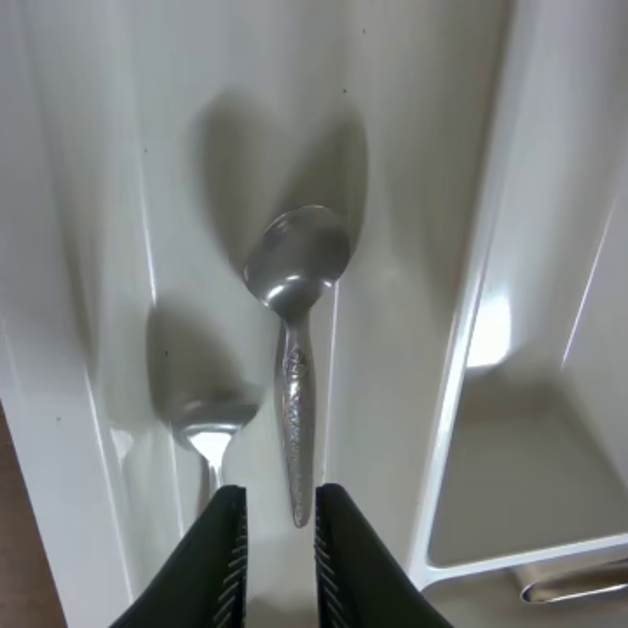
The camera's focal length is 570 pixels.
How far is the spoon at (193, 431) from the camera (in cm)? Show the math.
True span ~ 2.0 cm
Endpoints: (169, 420), (226, 447)
Span in the image = sqrt((226 - 169)**2 + (447 - 420)**2) = 63 px
Depth = focal length * true span / span in the image = 570 * 2.0 / 63 = 18.1 cm
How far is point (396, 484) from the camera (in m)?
0.153
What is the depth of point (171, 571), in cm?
6.5
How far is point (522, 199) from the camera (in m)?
0.159
